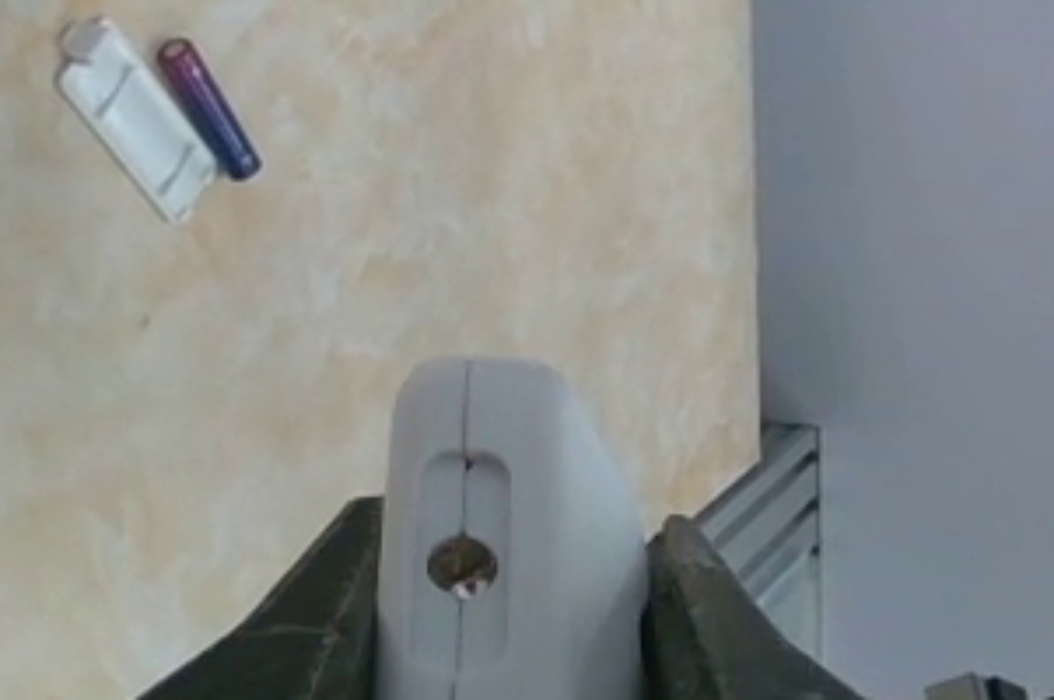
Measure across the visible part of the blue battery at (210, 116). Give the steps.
True size ≈ 4.6 cm
Edges: (165, 39), (249, 181)
Apparent size = √((249 - 165)² + (181 - 39)²) = 165 px
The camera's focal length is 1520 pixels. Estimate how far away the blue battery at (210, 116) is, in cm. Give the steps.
Depth = focal length · true size / apparent size = 1520 · 4.6 / 165 = 42.4 cm
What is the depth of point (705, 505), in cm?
74.4
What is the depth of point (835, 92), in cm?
79.4
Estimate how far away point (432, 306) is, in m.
0.523
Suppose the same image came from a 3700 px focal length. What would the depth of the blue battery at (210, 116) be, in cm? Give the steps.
Depth = focal length · true size / apparent size = 3700 · 4.6 / 165 = 103.2 cm
